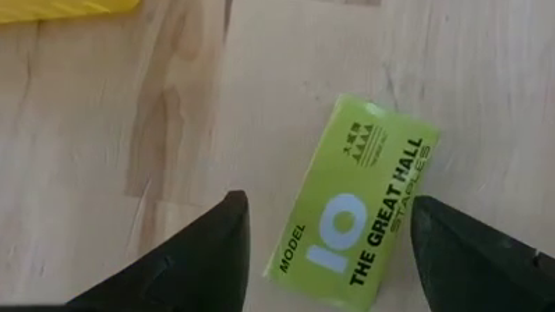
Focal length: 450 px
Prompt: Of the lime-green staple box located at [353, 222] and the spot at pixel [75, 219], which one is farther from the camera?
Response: The spot at pixel [75, 219], I'd say.

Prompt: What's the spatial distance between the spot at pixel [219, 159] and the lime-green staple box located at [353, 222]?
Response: Close to 4.6 centimetres.

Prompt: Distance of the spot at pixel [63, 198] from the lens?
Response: 14.4 centimetres or so.

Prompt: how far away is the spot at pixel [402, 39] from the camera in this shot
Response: 13.8 centimetres.

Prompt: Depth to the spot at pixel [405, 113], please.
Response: About 13.7 centimetres.

